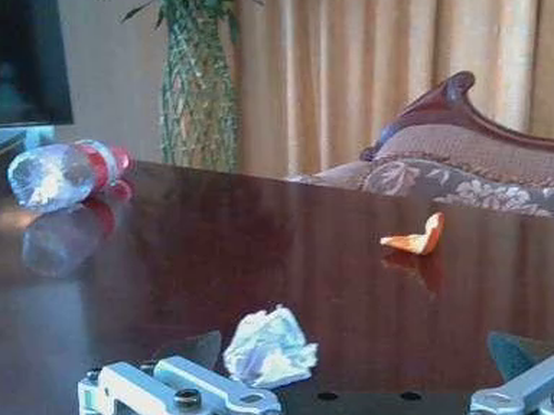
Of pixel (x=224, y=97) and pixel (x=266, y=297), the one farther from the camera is pixel (x=224, y=97).
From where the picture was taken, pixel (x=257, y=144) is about 2.917m away.
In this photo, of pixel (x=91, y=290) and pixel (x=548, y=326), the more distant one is pixel (x=91, y=290).
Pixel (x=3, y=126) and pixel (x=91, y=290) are 2.245m apart.
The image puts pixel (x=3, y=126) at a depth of 2.384m.
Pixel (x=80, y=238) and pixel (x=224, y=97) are 1.764m apart.
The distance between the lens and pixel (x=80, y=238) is 0.509m.
